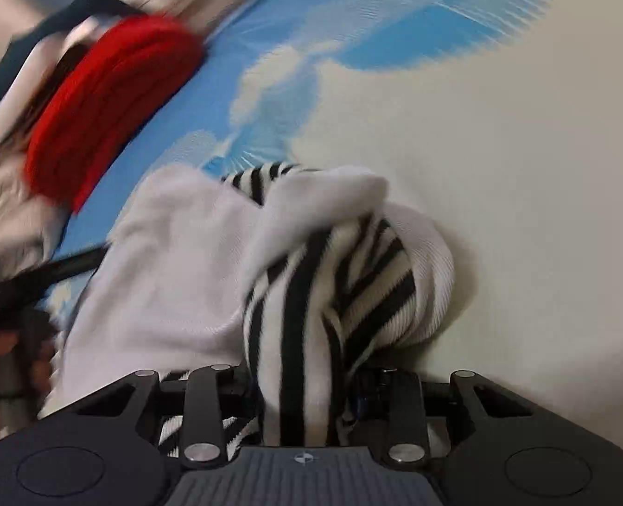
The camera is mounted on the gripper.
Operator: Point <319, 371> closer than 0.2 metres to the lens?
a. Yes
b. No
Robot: a
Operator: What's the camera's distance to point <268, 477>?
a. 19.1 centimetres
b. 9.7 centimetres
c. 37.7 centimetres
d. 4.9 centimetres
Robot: d
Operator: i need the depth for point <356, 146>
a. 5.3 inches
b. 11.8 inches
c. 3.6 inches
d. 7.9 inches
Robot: d
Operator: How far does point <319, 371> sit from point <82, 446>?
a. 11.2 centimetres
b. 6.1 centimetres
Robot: b
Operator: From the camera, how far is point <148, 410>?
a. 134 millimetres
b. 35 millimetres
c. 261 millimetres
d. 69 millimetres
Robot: d
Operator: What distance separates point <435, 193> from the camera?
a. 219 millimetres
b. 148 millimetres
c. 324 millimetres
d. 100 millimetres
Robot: b
